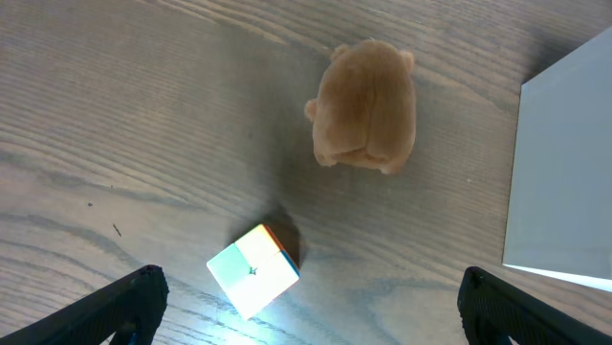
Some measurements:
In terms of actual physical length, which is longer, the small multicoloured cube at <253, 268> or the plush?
plush
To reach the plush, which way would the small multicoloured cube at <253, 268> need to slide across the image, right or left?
right
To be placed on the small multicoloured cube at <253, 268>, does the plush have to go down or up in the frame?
down
